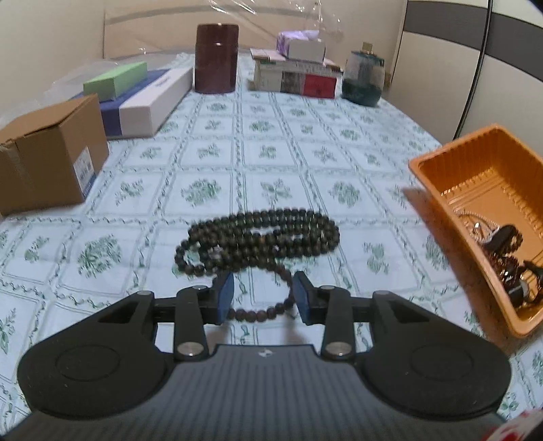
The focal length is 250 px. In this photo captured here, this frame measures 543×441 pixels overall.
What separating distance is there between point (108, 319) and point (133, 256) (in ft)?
0.446

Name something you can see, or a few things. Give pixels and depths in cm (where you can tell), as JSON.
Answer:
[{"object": "cardboard box", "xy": [50, 153]}, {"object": "green jar", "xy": [363, 79], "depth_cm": 60.2}, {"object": "orange plastic tray", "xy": [474, 190], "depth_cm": 27.6}, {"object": "dark red canister", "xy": [214, 57], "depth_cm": 51.8}]

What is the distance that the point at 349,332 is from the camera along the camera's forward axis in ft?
0.219

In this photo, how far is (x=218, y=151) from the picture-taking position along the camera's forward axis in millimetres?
345

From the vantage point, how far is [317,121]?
1.571ft

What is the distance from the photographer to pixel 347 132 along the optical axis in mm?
455

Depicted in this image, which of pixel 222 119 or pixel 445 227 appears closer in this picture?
pixel 445 227

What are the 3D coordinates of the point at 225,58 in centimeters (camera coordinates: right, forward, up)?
(-9.5, 52.9, 37.9)

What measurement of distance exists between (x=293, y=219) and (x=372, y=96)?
0.578 meters

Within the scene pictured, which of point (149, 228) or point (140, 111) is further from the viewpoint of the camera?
point (140, 111)

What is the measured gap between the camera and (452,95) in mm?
1081

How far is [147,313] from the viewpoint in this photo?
77 millimetres

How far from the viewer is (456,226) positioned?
0.683 ft

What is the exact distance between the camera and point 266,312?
0.170m

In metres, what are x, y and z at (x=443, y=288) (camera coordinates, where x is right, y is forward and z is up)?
(0.174, 0.193, -0.072)

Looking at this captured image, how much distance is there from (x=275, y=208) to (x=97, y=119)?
0.261 metres

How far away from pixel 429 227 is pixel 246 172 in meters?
0.237
